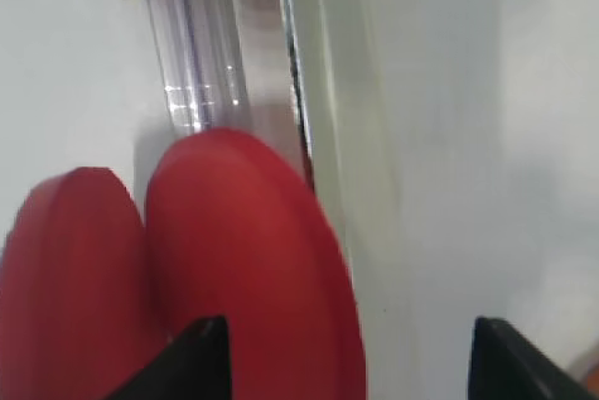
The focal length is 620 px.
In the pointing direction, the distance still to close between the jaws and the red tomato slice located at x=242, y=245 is 0.3 in.
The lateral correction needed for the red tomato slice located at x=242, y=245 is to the left.
